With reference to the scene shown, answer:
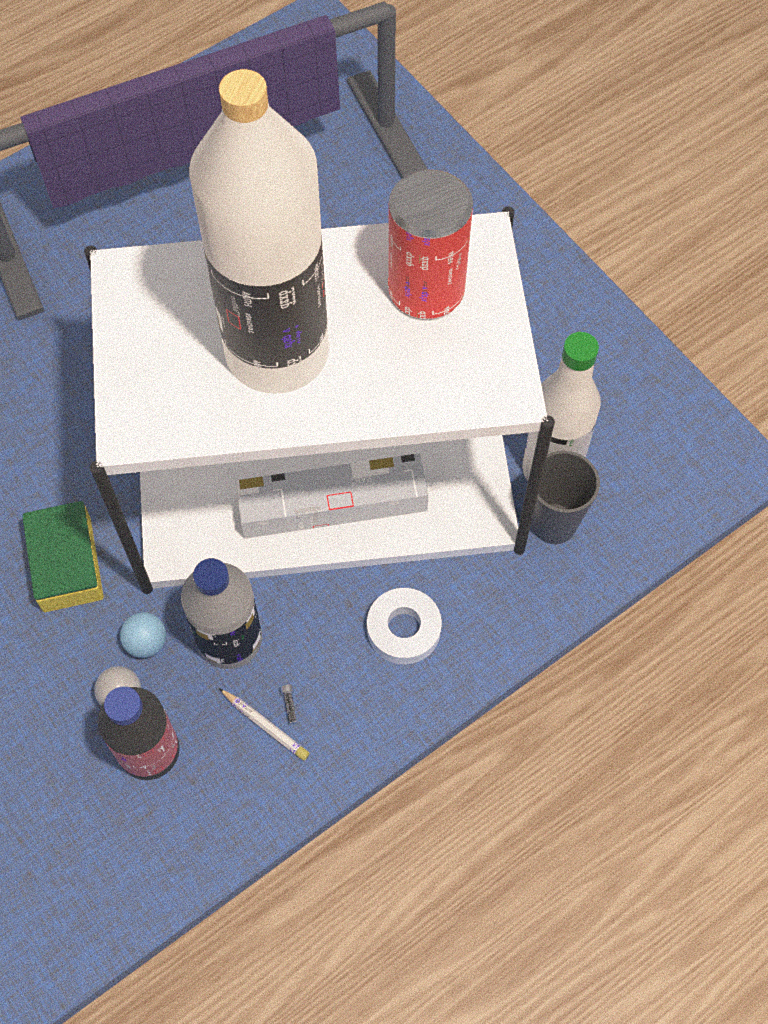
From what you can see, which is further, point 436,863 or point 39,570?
point 436,863

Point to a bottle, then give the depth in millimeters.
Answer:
(138,732), 1162 millimeters

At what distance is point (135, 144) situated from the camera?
1.416m

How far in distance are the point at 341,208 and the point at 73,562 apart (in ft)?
1.691

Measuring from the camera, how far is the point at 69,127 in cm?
136.0

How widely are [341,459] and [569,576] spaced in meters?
0.257

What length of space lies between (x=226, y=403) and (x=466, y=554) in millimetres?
337

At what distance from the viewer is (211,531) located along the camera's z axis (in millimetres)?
1352

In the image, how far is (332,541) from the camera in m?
1.348

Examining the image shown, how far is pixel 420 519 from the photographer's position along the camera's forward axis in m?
1.358

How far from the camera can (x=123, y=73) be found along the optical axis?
2682 mm

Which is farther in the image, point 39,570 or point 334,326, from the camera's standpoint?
point 39,570

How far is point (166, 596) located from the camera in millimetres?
1340

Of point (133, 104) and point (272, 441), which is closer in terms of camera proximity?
point (272, 441)

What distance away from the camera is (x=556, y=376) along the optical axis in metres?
1.239

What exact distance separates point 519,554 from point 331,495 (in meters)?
0.197

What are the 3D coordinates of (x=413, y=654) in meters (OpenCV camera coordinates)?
(0.028, 0.135, 1.295)

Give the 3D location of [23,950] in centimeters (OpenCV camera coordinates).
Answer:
(-31.5, 38.4, 119.8)

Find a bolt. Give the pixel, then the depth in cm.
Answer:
(289, 702), 128.4 cm
